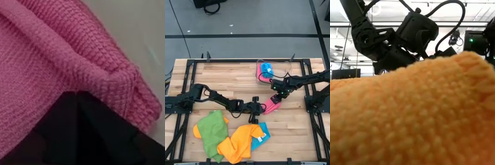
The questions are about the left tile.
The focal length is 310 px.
What depth does the camera see pixel <111, 38> at? Reply in plain English.
=> Its depth is about 11.4 centimeters.
Find the real distance, not the image one, between pixel <117, 132> and pixel <111, 38>. Reply in plain English.
=> About 4.7 centimeters.
am i right that pixel <1, 44> is further from camera than pixel <117, 132>
Return a boolean.
=> true
What distance separates pixel <38, 72> from the camera? Reply in plain English.
=> Its depth is about 11.0 centimeters.
Estimate the camera's range to pixel <26, 112>. Reply in plain English.
=> 10.2 centimeters or so.
Pixel <26, 112> from pixel <157, 69>, distance? Reply in plain English.
=> Around 4.9 centimeters.
